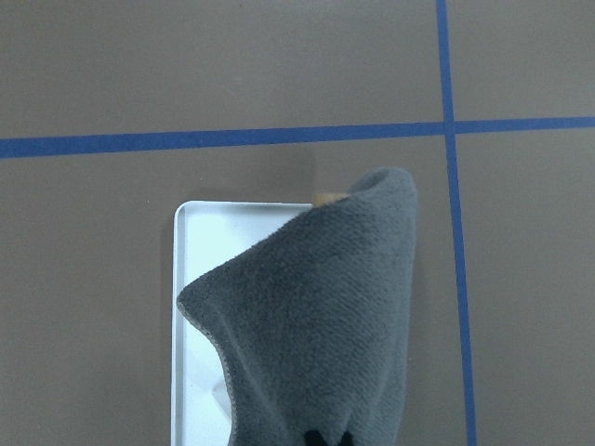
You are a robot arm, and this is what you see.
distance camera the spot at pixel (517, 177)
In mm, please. 375 mm
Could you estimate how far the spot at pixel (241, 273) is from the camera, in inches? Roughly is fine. 6 in
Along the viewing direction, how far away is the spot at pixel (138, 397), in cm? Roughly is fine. 25 cm
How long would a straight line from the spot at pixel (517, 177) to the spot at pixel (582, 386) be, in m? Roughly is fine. 0.22 m
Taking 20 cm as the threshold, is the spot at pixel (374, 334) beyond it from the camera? no
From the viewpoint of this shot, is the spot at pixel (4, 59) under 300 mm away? yes
